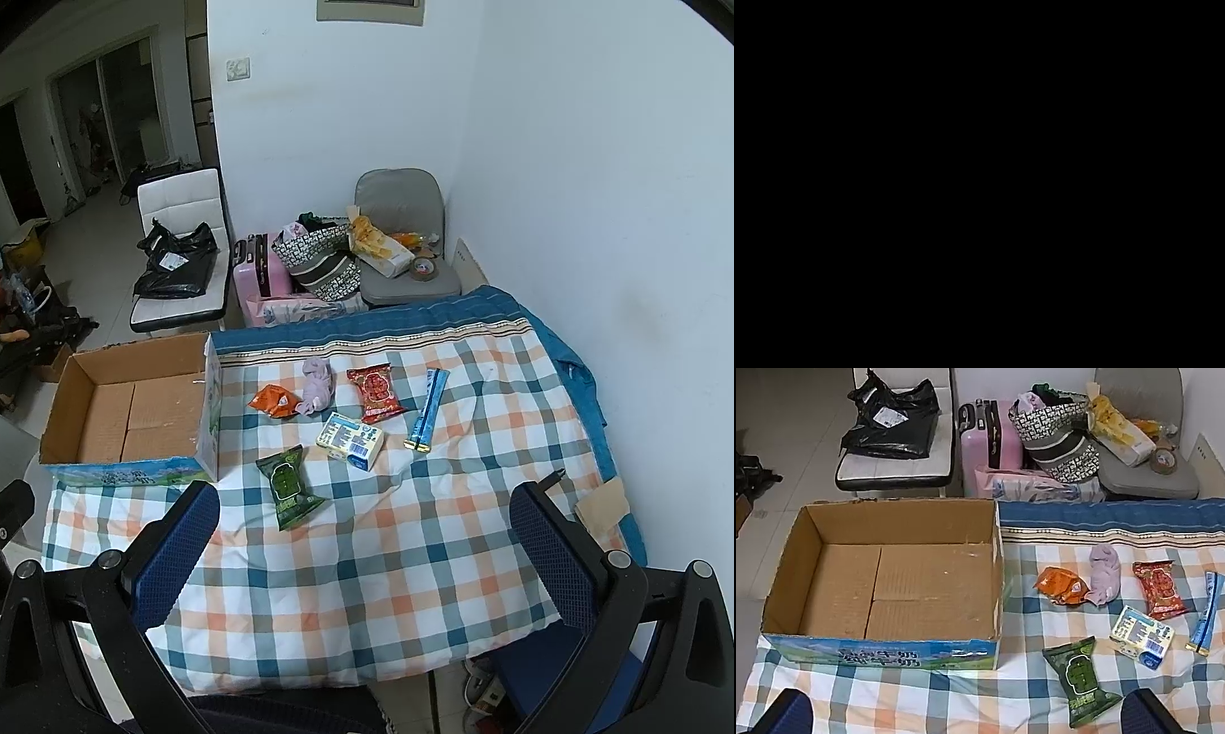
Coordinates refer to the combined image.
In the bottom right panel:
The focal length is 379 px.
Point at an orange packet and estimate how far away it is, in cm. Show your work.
Location: (1061, 584)
Endpoints: (1038, 576), (1084, 596)
Span in the image = √((1084 - 1038)² + (596 - 576)²) = 50 px
True span ≈ 8.0 cm
Depth = focal length × true span / span in the image = 379 × 8.0 / 50 = 60.6 cm
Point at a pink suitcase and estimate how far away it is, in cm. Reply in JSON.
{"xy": [992, 433], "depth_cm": 124.4}
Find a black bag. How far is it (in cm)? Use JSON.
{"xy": [894, 421], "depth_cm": 128.6}
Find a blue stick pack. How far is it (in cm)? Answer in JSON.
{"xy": [1209, 612], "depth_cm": 52.4}
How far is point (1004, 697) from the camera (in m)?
0.499
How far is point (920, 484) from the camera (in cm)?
124.4
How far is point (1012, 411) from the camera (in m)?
1.228
